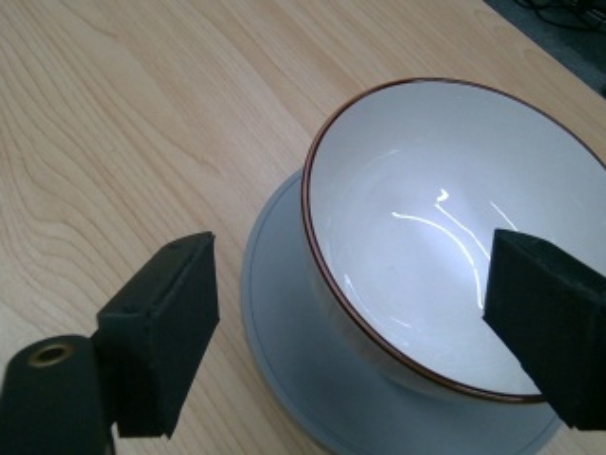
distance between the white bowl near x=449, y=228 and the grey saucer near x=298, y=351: 9 cm
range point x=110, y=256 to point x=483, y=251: 17 cm
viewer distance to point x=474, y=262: 18 cm
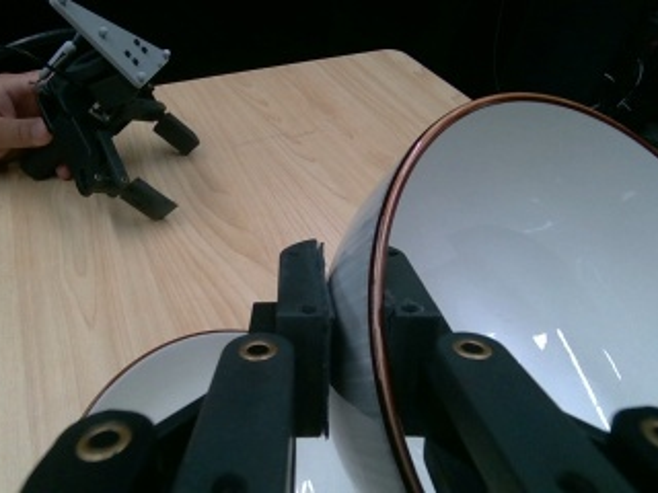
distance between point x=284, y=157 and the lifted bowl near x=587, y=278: 33 cm
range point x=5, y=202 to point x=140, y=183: 13 cm
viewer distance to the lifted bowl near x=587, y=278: 17 cm
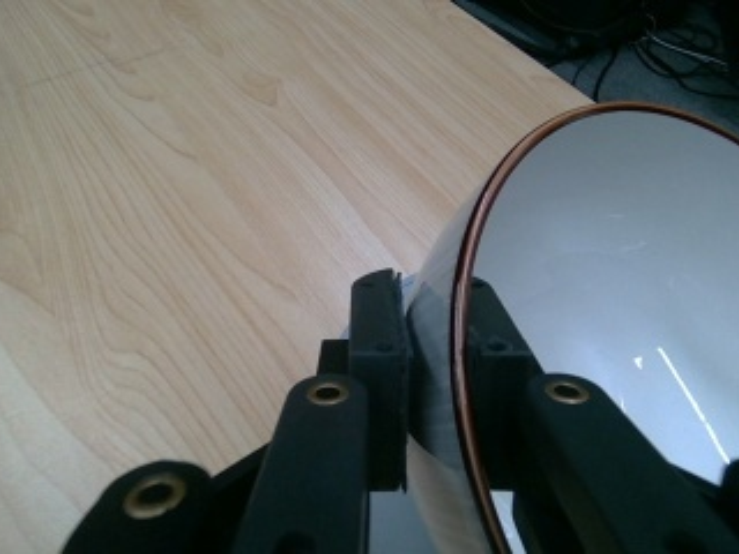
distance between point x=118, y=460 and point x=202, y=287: 8 cm
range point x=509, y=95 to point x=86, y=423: 31 cm
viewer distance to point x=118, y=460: 20 cm
